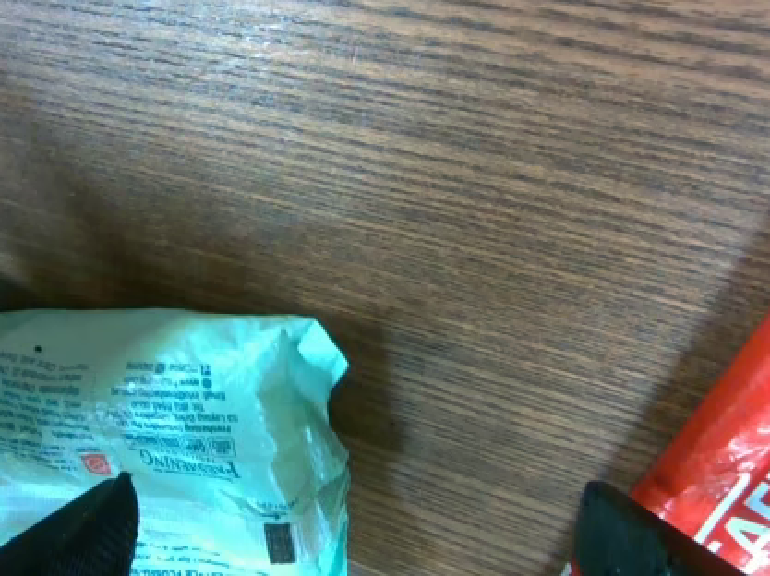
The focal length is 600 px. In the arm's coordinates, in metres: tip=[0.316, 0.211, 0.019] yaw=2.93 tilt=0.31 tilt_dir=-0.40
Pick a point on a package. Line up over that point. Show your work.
Package: at (52, 399)
Where the gripper would land: (402, 405)
Gap right in the picture ≈ -0.067 m
Gap up in the picture ≈ 0.002 m
Picture right, in the arm's axes = (cos(yaw), sin(yaw)) = (cos(2.93), sin(2.93)) = (-0.978, 0.210)
Picture up, in the arm's axes = (-sin(yaw), cos(yaw)) = (-0.210, -0.978)
Move = gap right · picture right + gap up · picture up = -0.067 · (-0.978, 0.210) + 0.002 · (-0.210, -0.978) = (0.065, -0.016) m
New position = tip + move = (0.316, 0.211) + (0.065, -0.016) = (0.381, 0.195) m
Length of the move = √(0.065² + (-0.016)²) = 0.067 m
Lined up before the move (within 0.02 m)? 0.067 ≥ 0.02, so no
